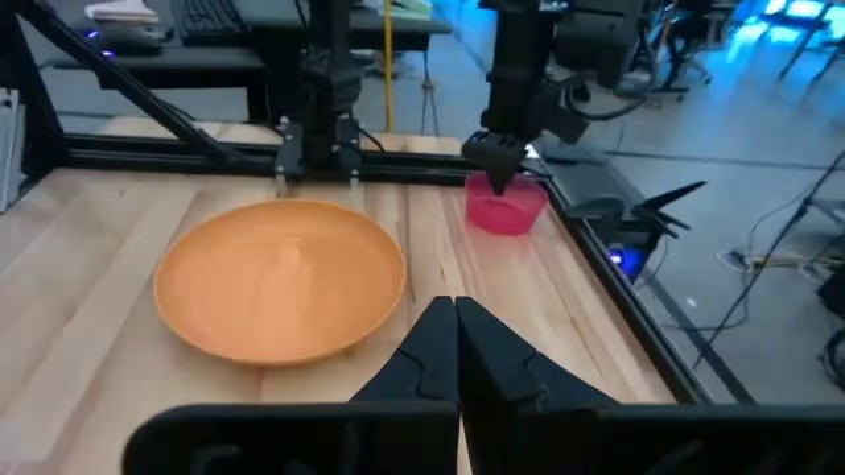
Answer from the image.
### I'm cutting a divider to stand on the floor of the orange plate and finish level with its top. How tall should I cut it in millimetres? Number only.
25

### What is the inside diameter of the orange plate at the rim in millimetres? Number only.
233

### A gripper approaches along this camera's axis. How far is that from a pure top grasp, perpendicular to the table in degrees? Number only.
54

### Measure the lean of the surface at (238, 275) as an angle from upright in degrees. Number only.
87

